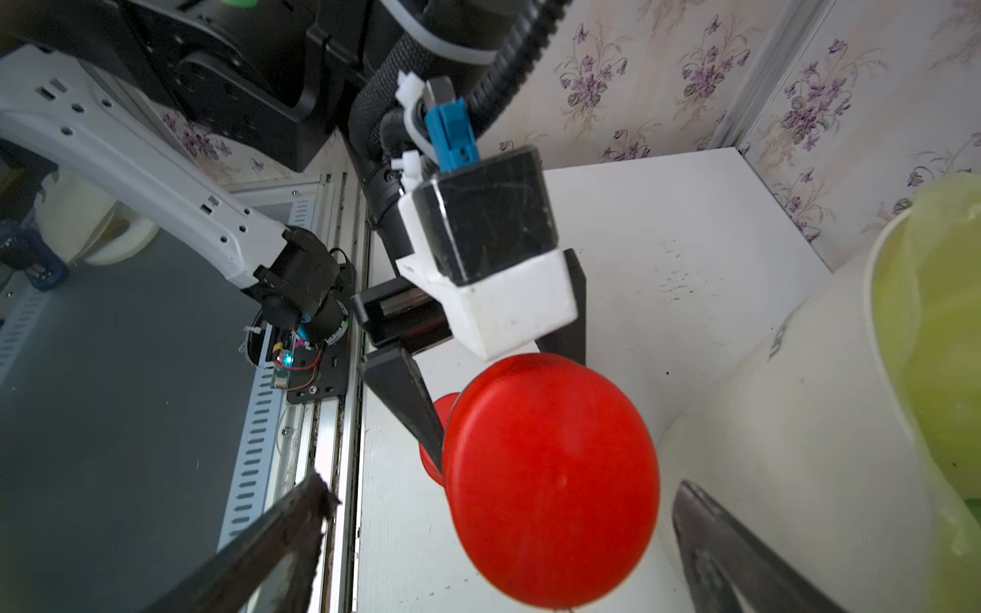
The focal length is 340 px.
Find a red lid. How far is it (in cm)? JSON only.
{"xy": [550, 461], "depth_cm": 9.7}
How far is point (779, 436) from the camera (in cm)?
18.4
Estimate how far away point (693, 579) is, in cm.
8.4
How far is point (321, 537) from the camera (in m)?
0.095
